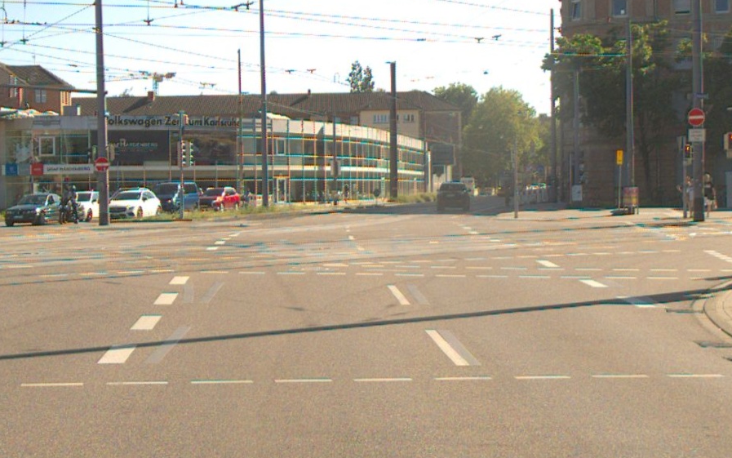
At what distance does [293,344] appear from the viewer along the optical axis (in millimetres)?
13584

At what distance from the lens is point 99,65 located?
178 ft

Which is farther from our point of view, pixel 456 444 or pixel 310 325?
pixel 310 325

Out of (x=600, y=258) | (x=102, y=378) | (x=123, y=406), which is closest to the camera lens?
(x=123, y=406)

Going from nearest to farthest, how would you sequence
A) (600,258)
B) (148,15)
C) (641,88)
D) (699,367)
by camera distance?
1. (699,367)
2. (600,258)
3. (148,15)
4. (641,88)

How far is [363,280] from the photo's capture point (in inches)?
856

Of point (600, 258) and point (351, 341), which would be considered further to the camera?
point (600, 258)

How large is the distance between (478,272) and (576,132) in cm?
5330

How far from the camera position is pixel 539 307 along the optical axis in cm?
1807

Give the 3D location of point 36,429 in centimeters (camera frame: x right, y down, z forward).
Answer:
(-220, 127, 872)

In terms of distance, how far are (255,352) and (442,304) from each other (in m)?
5.61

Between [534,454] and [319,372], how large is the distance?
3.88 m

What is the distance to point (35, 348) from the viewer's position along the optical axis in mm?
13248

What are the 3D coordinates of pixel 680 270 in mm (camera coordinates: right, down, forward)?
(5643, 714, 24084)

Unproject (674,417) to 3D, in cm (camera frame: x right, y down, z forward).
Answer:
(217, 127, 946)

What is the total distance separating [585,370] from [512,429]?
3056mm

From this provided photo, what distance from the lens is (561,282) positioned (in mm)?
21841

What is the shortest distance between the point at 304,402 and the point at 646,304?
9.57 m

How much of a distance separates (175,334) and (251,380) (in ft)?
11.8

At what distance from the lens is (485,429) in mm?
8863

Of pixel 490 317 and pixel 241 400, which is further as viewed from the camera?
pixel 490 317

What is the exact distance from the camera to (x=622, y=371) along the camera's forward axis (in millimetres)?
11743

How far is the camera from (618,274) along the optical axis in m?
23.2
